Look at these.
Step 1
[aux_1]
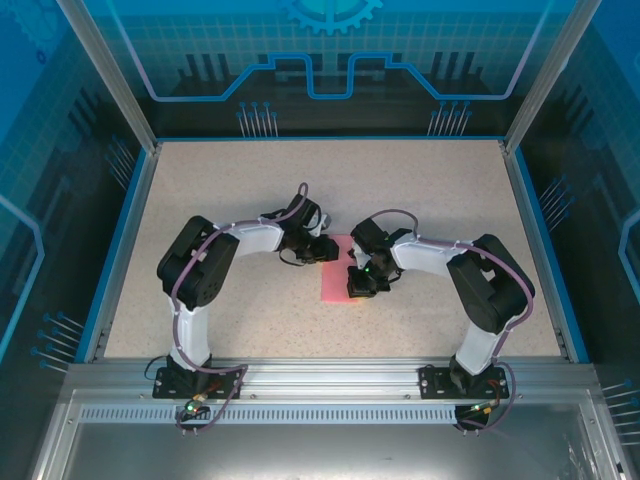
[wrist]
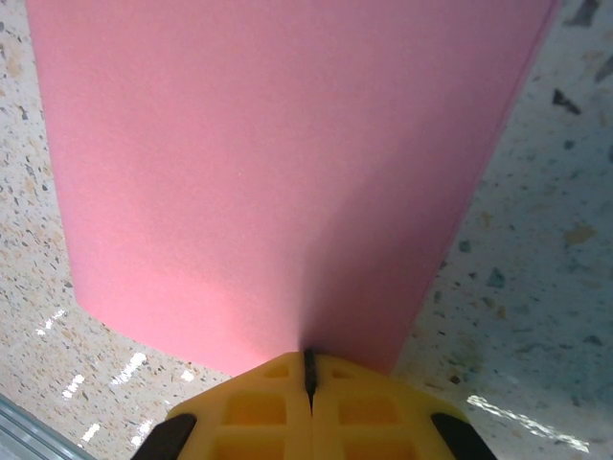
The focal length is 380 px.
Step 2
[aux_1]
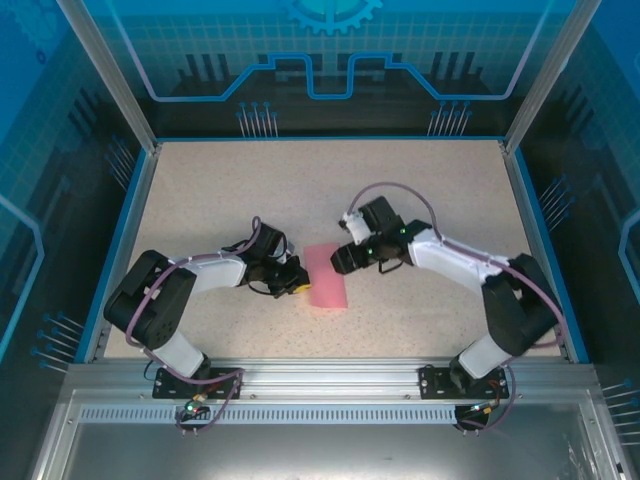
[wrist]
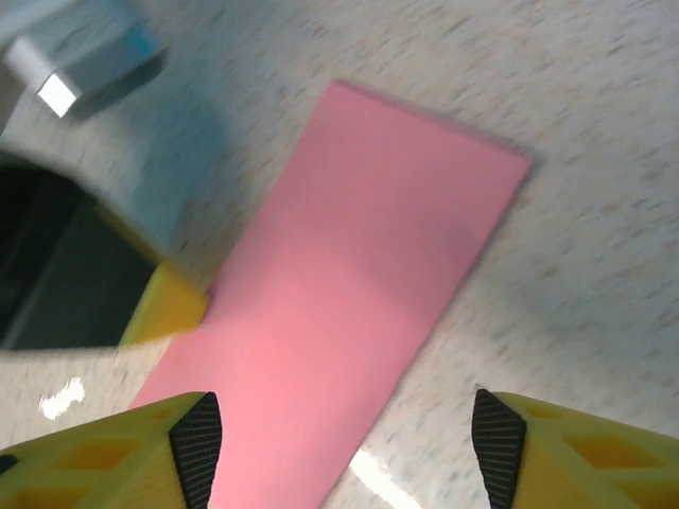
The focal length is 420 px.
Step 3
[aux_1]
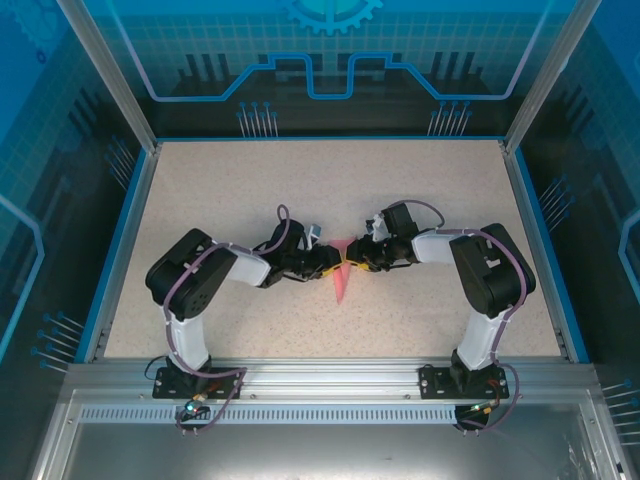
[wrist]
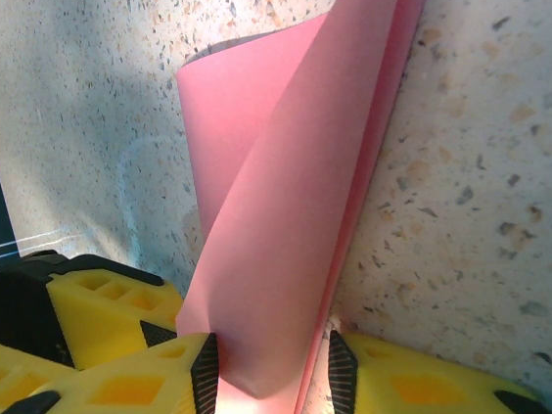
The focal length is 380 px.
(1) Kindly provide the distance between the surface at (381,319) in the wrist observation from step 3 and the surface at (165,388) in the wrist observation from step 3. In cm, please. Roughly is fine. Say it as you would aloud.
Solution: Five centimetres
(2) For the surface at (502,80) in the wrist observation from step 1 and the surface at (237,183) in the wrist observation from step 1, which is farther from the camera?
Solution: The surface at (237,183) in the wrist observation from step 1
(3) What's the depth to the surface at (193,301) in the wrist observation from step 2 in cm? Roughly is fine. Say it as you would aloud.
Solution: Eighteen centimetres
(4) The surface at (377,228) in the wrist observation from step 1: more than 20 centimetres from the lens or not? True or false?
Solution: False
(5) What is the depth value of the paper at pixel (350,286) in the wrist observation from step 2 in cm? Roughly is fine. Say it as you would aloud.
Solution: Eighteen centimetres
